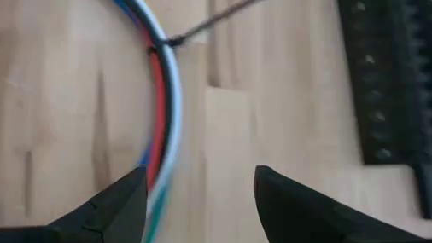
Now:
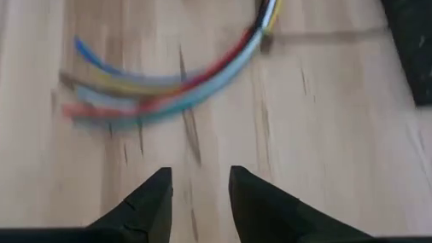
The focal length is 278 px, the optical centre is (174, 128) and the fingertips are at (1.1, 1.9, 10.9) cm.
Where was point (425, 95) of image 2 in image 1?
[375, 156]
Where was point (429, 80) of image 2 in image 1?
[384, 141]
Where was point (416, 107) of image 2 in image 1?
[364, 164]
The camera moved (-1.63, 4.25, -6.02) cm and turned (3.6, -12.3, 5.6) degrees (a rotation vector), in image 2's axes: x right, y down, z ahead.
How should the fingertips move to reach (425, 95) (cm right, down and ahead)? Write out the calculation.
In image 1: (375, 156)
Lens distortion: small
With the camera's turn undone = (375, 156) rotated by (-3.6, 12.3, -5.6) degrees = (490, 154)
Parallax in x = 490 - 425 = 65 px
Pixels from centre = 490 - 174 = 316 px
Depth = (focal length * move right - pixels from centre * move ahead) / parallax = (278 * (-1.63) - 316 * (-6.02)) / 65 = (-453.14 - (-1902.32)) / 65 = 1449.18 / 65 = 22.3 cm
Right of the camera ≈ 20.4 cm
Down from the camera ≈ -2.6 cm
From the fingertips = (right, down, depth) - fingertips = (20.4, -2.6, 22.3) - (1.1, 1.9, 10.9) = (19.3, -4.5, 11.4) cm
Between the fingers? no
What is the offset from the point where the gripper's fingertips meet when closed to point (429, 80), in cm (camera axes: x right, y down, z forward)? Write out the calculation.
In image 1: (384, 141)
Lens distortion: small
With the camera's turn undone = (384, 141) rotated by (-3.6, 12.3, -5.6) degrees = (500, 135)
Parallax in x = 500 - 429 = 71 px
Pixels from centre = 500 - 174 = 326 px
Depth = (focal length * move right - pixels from centre * move ahead) / parallax = (278 * (-1.63) - 326 * (-6.02)) / 71 = (-453.14 - (-1962.52)) / 71 = 1509.38 / 71 = 21.3 cm
Right of the camera ≈ 19.8 cm
Down from the camera ≈ -3.7 cm
From the fingertips = (right, down, depth) - fingertips = (19.8, -3.7, 21.3) - (1.1, 1.9, 10.9) = (18.7, -5.6, 10.4) cm
Between the fingers? no
